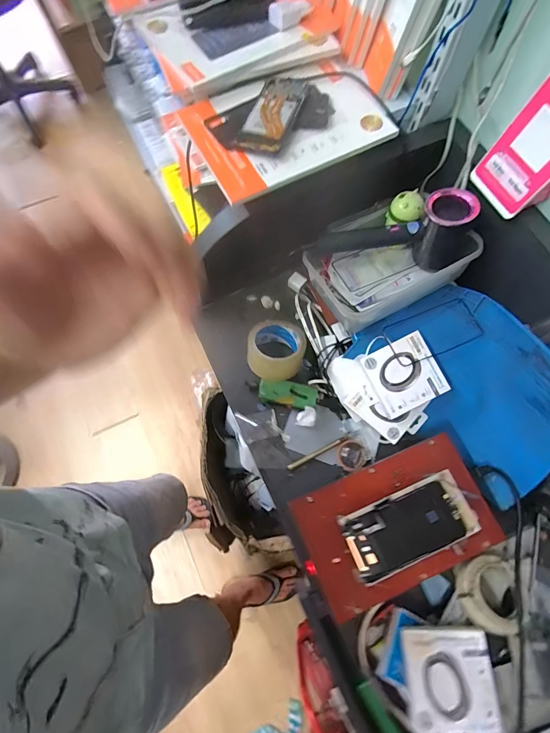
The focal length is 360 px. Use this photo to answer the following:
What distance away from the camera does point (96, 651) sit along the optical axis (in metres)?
0.35

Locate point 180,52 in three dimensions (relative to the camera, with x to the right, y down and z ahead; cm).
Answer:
(-16.3, -54.1, 61.8)

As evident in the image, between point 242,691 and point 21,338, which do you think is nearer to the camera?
point 21,338

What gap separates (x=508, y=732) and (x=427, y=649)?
122 millimetres

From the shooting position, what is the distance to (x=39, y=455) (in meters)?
1.34

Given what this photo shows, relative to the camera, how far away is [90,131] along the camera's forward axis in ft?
6.03

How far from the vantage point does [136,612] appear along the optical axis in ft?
1.57

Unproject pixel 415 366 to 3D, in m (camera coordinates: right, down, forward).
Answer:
(0.219, 0.000, 0.559)

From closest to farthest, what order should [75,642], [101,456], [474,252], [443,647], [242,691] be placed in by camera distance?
[75,642]
[443,647]
[474,252]
[242,691]
[101,456]

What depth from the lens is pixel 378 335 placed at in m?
0.60

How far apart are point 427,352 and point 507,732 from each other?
0.49 metres

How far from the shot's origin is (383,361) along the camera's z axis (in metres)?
0.56

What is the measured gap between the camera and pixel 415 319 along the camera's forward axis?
0.59 meters

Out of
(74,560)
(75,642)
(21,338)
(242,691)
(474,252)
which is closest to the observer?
(21,338)

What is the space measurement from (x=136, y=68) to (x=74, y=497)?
1786mm

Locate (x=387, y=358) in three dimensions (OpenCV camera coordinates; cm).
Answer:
(17.7, -1.2, 56.4)

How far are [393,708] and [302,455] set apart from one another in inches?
13.70

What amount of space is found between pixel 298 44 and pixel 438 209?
0.33m

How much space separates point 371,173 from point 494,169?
17.3 centimetres

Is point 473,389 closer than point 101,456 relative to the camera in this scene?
Yes

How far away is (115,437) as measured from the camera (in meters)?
1.40

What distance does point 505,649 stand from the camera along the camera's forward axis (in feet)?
1.61

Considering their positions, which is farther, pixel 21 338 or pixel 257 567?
pixel 257 567
